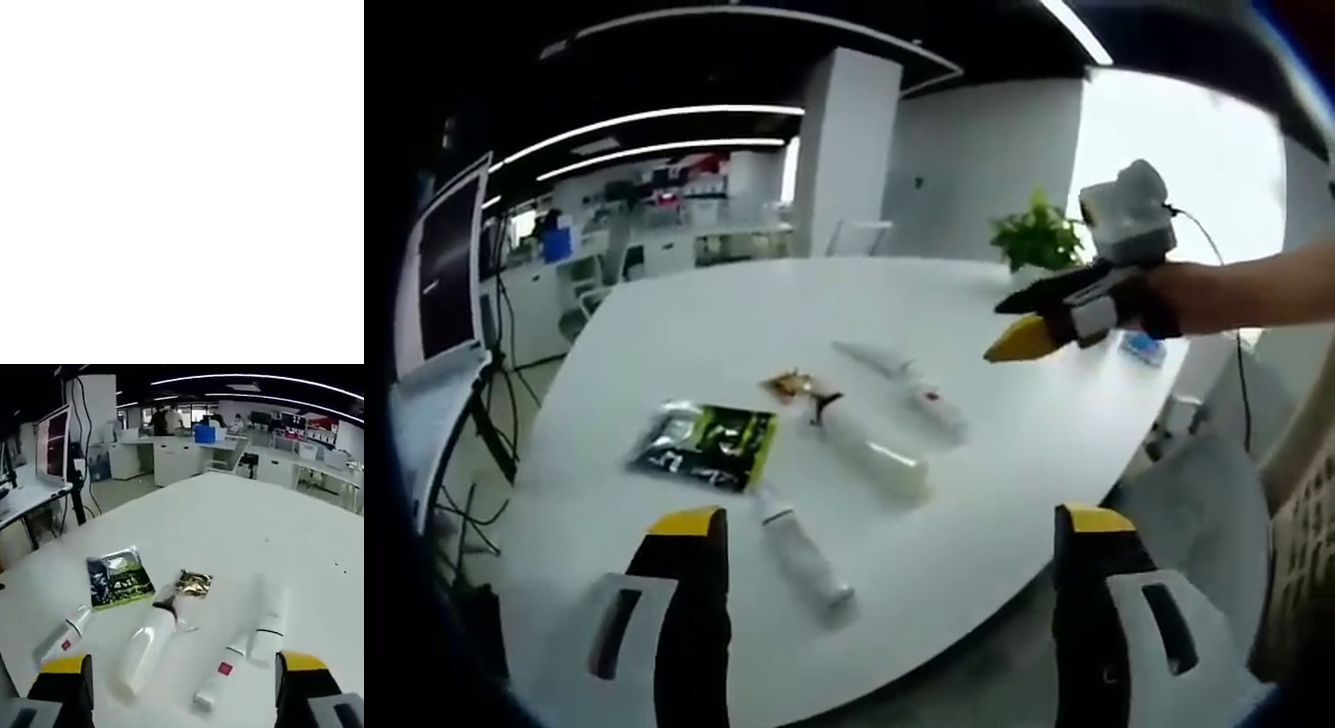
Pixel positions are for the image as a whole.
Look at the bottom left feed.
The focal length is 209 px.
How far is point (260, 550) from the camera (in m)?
0.47
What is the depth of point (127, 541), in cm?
50.7
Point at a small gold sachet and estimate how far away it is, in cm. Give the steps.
Pixel: (193, 583)
Edge pixels: (176, 581), (209, 587)
Apparent size = sqrt((209 - 176)^2 + (587 - 581)^2) = 34 px
Real size: about 6.3 cm
Distance = focal length * real size / apparent size = 209 * 6.3 / 34 = 38.7 cm
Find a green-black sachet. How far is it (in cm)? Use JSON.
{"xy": [119, 579], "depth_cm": 39.1}
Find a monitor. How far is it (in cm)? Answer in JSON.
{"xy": [53, 444], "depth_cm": 47.3}
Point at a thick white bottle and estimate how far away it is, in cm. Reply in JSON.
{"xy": [141, 653], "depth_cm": 24.3}
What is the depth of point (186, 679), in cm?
24.0
